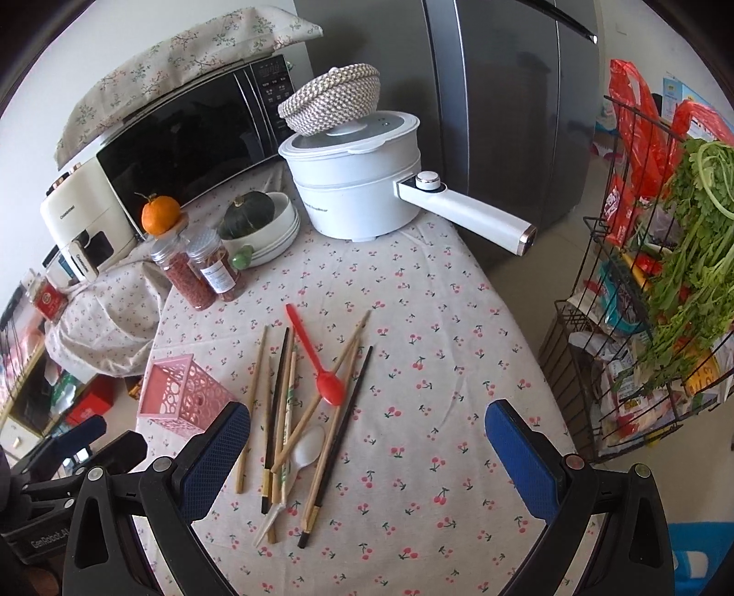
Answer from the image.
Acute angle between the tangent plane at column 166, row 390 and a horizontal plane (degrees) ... 88°
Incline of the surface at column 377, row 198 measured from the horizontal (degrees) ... 85°
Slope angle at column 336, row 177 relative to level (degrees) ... 86°
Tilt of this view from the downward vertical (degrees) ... 43°
